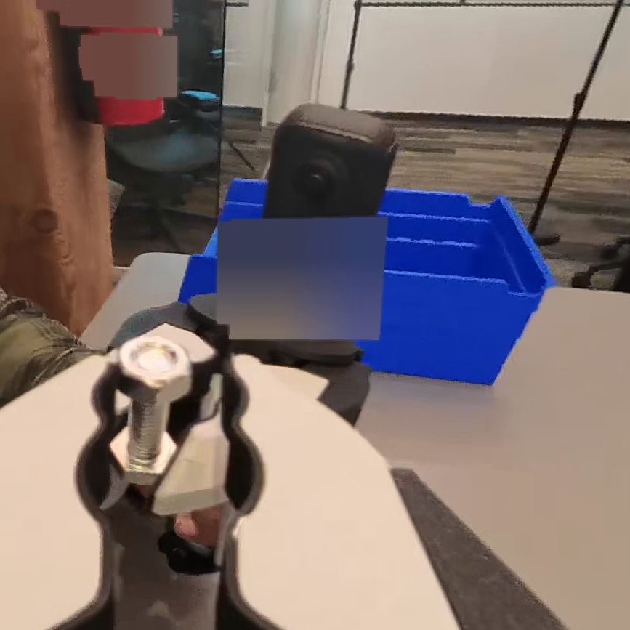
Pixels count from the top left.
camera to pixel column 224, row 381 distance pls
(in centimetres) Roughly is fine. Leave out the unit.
12
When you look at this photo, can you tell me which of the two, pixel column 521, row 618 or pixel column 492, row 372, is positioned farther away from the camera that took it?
pixel column 492, row 372
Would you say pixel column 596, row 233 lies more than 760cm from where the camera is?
Nope
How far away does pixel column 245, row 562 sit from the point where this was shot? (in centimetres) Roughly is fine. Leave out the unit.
7
